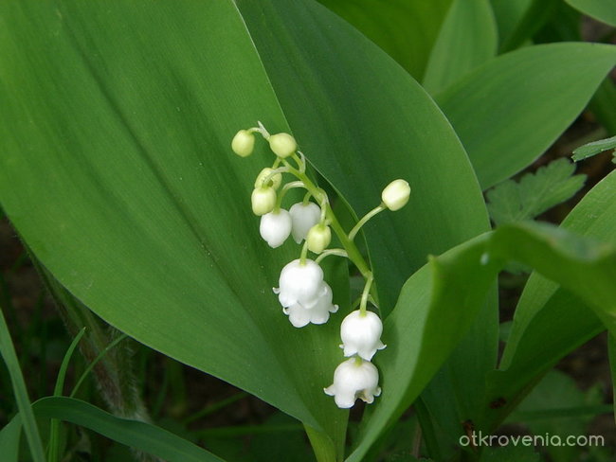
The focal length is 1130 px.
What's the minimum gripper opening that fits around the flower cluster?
2.3 centimetres

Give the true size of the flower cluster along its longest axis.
4.3 centimetres

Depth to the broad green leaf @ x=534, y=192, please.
21.6 centimetres

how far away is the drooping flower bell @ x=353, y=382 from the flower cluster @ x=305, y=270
1.8 centimetres

